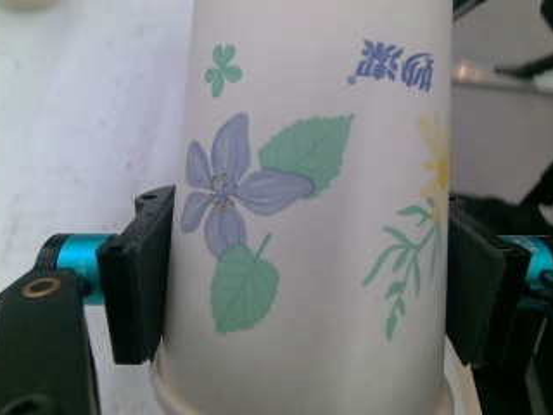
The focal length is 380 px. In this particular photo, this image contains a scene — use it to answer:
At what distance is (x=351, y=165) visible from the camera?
2.72 inches

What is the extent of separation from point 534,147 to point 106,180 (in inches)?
49.15

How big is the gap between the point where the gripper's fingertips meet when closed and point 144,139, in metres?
0.192

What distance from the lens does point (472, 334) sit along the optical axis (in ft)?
0.261

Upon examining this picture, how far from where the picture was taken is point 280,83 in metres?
0.070

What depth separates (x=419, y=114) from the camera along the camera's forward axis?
0.072 meters

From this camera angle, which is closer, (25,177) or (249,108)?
(249,108)

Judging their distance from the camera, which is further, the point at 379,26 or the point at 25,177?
the point at 25,177

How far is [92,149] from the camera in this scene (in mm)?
258

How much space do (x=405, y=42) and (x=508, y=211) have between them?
1.332 feet

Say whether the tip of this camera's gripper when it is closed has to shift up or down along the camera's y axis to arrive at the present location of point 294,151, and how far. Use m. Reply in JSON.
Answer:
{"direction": "up", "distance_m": 0.018}

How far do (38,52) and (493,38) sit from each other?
5.104ft

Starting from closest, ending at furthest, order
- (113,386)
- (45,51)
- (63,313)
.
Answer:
(63,313) < (113,386) < (45,51)

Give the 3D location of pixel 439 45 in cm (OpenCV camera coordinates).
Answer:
(3.2, -3.2, 7.5)

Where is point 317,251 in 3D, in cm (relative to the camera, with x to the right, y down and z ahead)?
(0.7, 0.8, 6.9)

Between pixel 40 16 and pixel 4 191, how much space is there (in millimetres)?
182

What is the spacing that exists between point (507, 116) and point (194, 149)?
53.27 inches

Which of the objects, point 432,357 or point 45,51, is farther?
point 45,51

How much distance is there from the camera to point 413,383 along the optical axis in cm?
7.4

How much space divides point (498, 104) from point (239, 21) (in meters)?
1.370

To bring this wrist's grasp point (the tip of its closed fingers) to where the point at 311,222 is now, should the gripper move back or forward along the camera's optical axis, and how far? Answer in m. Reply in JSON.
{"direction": "back", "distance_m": 0.045}

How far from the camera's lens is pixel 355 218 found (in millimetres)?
69

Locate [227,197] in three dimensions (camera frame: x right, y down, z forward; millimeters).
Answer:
(-10, -2, 73)

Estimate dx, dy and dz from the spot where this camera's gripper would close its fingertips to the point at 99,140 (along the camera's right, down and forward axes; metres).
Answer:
(-0.132, -0.055, 0.148)

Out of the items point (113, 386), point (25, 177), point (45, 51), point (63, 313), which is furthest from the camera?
point (45, 51)

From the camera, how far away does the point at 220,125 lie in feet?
0.242

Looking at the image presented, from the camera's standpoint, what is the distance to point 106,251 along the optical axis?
0.244ft
